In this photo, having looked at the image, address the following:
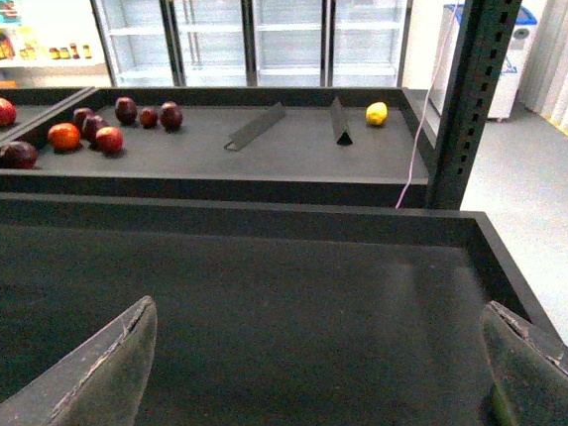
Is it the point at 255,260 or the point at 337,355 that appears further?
the point at 255,260

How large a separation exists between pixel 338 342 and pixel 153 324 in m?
0.514

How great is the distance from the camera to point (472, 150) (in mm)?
695

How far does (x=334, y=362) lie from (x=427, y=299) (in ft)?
0.674

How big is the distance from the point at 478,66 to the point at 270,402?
0.577 metres

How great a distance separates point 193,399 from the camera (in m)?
0.495

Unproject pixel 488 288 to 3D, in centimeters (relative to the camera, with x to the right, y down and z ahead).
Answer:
(33.8, 12.6, 64.5)

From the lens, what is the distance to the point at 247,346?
56.8cm

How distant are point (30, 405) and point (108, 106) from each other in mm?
1668

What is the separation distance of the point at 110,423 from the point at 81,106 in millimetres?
1563

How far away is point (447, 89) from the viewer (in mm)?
687

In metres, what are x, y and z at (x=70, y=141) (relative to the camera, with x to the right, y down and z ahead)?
(-0.651, -0.219, 1.208)

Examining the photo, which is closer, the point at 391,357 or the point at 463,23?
the point at 391,357

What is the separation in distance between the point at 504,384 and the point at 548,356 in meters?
0.016

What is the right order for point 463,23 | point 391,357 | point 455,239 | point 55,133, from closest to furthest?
point 391,357 < point 463,23 < point 455,239 < point 55,133

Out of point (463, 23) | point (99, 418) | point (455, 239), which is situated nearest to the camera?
point (99, 418)

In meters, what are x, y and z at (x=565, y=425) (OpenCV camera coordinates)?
(0.053, 0.040, 0.073)

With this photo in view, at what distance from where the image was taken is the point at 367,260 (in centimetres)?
73.0

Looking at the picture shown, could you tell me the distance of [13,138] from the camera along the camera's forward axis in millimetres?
1128

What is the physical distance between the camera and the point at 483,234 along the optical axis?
0.686 m

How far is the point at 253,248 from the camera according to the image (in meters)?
0.767

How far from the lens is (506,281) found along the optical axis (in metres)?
0.595

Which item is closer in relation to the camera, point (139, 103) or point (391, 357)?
point (391, 357)
